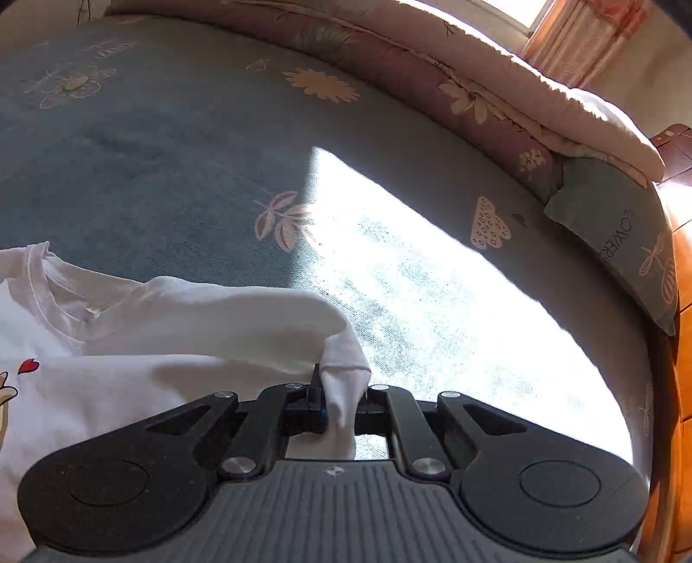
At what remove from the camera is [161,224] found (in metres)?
0.26

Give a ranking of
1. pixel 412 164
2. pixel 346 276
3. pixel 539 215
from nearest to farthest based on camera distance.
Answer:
pixel 346 276
pixel 412 164
pixel 539 215

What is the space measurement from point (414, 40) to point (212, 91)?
426mm

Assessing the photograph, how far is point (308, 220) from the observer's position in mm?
311

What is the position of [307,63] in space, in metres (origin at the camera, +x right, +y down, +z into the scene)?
(-0.063, -0.497, 0.552)

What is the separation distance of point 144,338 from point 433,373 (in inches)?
8.80

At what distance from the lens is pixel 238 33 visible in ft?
1.92

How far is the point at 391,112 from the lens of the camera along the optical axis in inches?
20.71

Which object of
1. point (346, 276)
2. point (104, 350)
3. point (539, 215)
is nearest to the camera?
point (104, 350)

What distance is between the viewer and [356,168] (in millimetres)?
386

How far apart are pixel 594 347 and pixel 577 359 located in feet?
0.23

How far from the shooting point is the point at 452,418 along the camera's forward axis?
0.08m

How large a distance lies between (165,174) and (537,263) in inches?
19.89

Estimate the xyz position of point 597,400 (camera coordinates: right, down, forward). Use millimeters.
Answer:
(356, 140, 316)

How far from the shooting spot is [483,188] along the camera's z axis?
47.8cm

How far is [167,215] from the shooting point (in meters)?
0.27

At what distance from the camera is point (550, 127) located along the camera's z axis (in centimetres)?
49.7

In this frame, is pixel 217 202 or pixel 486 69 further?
pixel 486 69

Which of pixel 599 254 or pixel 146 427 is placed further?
pixel 599 254

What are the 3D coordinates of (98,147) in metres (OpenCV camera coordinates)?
(-0.286, -0.180, 0.276)

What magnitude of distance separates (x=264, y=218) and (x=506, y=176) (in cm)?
50.6

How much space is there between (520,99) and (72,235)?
763 millimetres

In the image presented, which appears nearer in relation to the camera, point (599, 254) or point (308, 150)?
point (308, 150)
